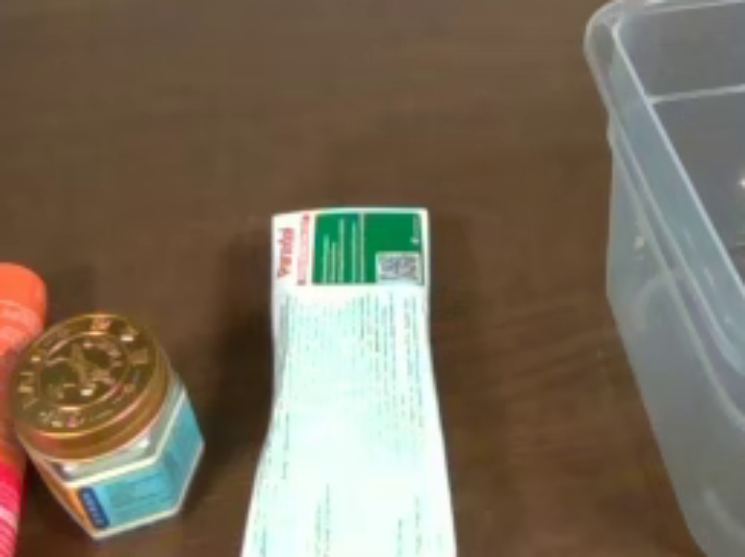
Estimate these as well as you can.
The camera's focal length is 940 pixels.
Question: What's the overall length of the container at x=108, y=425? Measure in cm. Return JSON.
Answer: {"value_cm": 5.9}

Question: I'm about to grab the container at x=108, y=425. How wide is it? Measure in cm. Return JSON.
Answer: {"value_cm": 4.0}

